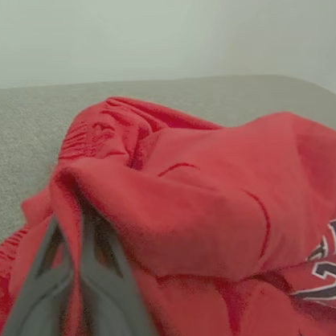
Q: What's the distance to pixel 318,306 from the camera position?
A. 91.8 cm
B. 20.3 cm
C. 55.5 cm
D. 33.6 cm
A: B.
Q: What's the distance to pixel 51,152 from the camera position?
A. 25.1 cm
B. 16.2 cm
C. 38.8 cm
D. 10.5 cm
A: A.
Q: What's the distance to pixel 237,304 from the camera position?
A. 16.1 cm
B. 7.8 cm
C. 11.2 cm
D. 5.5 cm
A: A.
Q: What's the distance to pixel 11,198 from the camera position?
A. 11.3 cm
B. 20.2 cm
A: B.
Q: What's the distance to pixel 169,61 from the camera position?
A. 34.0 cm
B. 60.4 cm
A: B.
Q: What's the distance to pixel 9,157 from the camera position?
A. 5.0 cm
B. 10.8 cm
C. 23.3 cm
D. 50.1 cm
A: C.
